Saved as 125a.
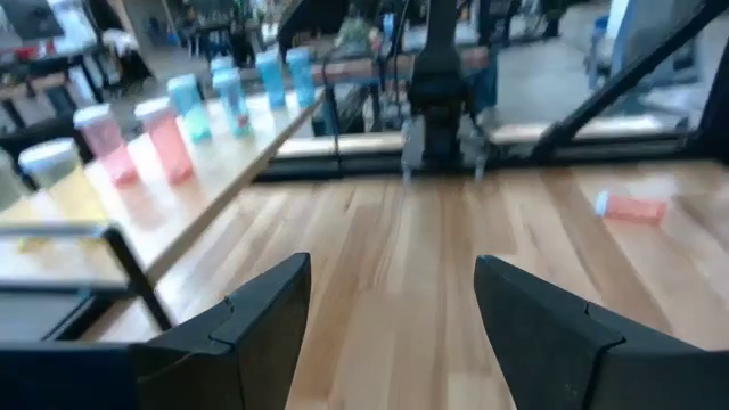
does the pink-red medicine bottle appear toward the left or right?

left

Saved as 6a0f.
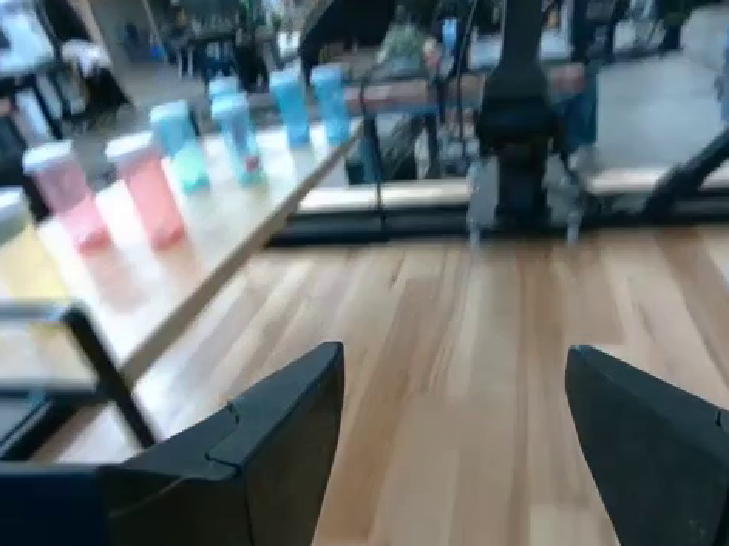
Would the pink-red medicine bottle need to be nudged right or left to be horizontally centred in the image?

right

